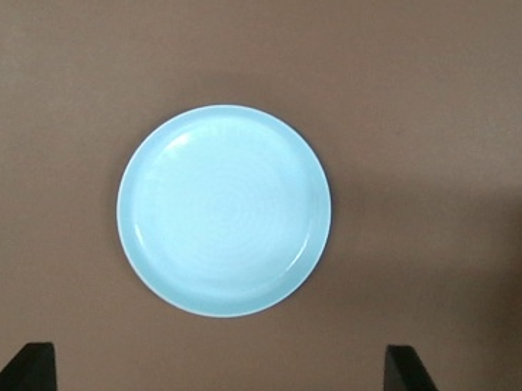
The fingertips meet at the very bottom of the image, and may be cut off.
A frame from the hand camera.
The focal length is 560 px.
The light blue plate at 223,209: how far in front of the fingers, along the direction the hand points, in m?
0.336 m.

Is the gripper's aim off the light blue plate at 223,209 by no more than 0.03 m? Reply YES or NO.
YES.

